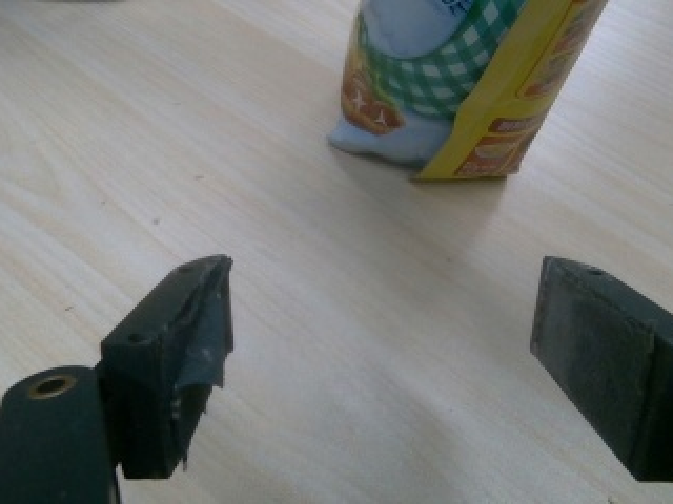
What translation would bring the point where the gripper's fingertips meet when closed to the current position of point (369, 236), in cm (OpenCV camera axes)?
(0.2, -1.2, 5.1)

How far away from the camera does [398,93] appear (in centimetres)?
14.3

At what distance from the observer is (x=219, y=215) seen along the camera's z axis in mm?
162

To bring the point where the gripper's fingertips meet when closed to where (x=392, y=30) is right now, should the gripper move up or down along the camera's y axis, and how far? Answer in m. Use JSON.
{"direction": "up", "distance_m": 0.071}

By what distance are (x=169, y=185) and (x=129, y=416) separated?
117mm

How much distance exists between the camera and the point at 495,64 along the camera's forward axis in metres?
0.119

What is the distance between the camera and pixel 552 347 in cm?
9.4

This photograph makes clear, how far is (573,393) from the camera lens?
0.285 ft

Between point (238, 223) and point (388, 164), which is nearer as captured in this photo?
point (238, 223)

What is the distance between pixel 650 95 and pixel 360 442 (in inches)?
9.08

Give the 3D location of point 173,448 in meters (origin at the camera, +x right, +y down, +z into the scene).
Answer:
(-0.024, 0.029, 0.067)

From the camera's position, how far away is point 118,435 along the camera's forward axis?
65 mm

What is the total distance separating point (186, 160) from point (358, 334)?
0.094 meters

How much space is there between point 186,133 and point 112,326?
0.084m

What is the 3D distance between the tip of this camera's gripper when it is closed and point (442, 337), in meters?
0.045

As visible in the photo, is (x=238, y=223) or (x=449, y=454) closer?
(x=449, y=454)

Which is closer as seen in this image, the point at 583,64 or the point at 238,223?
the point at 238,223

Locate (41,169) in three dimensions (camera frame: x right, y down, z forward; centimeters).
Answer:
(-10.7, -3.0, 16.5)

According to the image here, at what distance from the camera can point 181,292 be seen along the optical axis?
0.077 metres

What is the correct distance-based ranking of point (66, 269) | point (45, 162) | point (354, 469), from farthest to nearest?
1. point (45, 162)
2. point (66, 269)
3. point (354, 469)

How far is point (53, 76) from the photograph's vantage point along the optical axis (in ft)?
0.632

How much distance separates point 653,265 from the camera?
6.69 inches

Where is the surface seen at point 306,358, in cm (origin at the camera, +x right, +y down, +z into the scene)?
(-0.9, 3.2, 13.6)

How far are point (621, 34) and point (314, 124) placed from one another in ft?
0.669

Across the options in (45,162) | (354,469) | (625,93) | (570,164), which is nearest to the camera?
(354,469)

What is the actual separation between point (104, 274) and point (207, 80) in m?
0.102

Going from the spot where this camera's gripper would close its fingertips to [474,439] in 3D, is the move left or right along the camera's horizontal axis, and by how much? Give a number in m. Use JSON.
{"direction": "right", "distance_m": 0.029}
